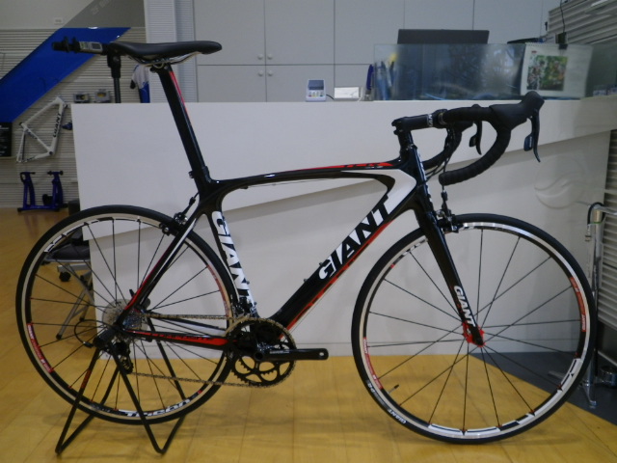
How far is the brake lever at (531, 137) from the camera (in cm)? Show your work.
Opposite edges: (537, 111), (538, 162)
Physical span ~ 10.8 cm
Span in the image = sqrt((538 - 537)**2 + (162 - 111)**2) = 51 px
Focal length ~ 500 px
Depth = focal length * physical span / span in the image = 500 * 10.8 / 51 = 105.9 cm
